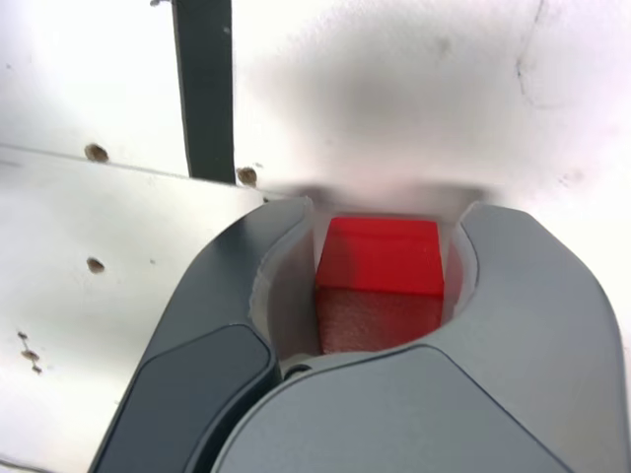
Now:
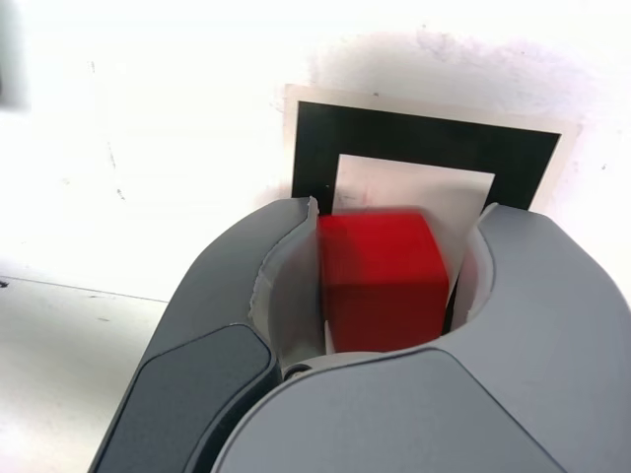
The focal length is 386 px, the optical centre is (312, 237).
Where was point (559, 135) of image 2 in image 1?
out of view
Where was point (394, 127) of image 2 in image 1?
out of view
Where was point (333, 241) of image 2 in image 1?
moved
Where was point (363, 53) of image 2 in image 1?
out of view
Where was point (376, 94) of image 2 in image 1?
out of view
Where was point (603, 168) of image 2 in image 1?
out of view
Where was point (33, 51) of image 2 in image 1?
out of view
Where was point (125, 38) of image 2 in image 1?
out of view
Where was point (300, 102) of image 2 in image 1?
out of view
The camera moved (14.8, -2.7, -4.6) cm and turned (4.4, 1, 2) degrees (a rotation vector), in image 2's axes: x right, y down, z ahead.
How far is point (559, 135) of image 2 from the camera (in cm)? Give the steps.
Match in image 1: out of view, so can't triangulate
Estimated depth ≈ 14.1 cm
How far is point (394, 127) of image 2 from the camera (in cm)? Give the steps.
Match in image 1: out of view, so can't triangulate
Estimated depth ≈ 14.6 cm
